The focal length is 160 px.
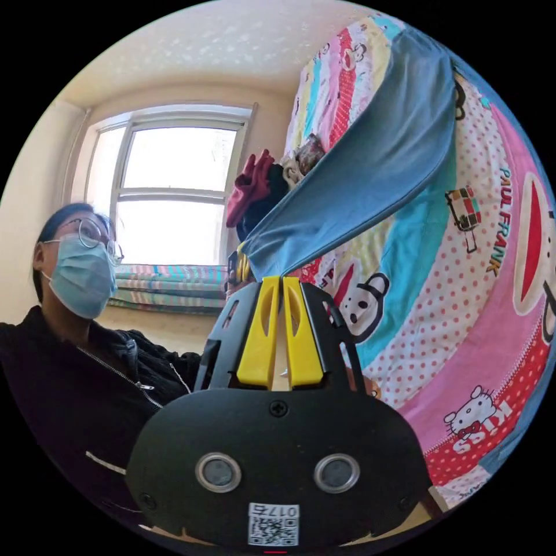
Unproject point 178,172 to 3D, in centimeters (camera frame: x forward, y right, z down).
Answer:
(113.1, -95.5, -104.2)

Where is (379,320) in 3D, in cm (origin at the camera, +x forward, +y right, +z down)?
(26.6, 18.8, 7.1)

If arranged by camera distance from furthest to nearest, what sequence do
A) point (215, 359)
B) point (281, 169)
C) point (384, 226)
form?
point (281, 169)
point (384, 226)
point (215, 359)

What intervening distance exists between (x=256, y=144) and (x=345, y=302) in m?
1.44

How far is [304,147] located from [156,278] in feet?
4.62

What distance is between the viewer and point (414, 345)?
0.640ft

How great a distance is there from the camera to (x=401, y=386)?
0.610 feet

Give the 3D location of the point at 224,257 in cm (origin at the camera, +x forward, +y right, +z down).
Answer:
(146.9, -52.4, -24.1)

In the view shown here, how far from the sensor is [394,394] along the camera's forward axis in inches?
7.43

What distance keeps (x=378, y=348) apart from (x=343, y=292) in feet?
0.50

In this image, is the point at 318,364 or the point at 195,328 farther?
the point at 195,328

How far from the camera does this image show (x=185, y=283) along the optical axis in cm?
120.4

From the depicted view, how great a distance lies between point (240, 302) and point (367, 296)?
0.29 meters

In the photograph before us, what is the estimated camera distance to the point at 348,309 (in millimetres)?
342

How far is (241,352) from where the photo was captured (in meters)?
0.07

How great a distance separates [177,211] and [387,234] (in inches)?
65.02

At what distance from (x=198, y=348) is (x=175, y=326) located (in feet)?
1.16

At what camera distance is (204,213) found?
134.2 centimetres

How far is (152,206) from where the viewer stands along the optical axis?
117.4cm

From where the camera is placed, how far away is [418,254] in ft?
0.66

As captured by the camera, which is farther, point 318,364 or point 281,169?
point 281,169

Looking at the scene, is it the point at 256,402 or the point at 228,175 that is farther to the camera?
the point at 228,175

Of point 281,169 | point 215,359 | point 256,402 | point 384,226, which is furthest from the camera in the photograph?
point 281,169
